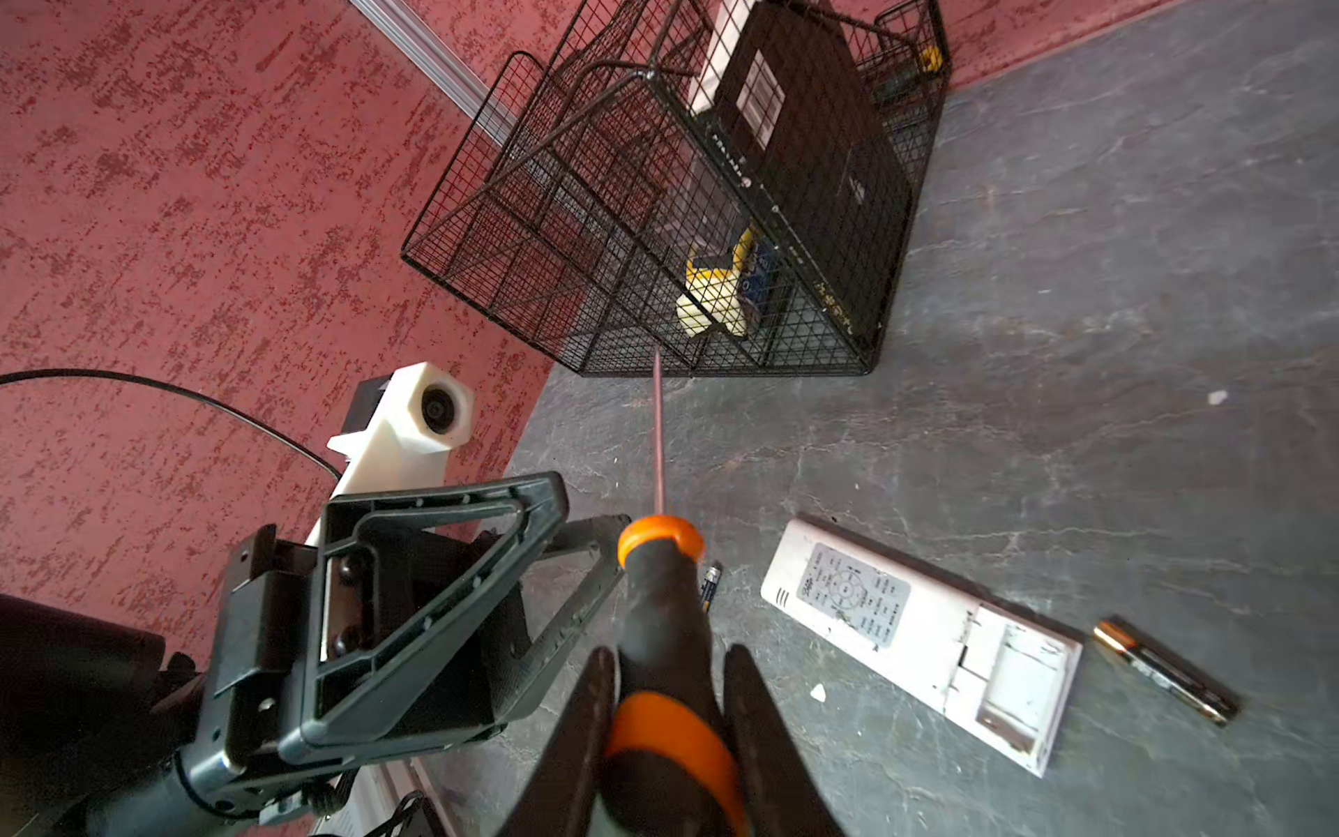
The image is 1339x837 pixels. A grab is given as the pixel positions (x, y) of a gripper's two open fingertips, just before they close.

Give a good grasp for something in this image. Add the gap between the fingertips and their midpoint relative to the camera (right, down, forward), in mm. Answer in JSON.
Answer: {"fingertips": [[867, 689], [918, 553]], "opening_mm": 76, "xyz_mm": [131, 112, 265]}

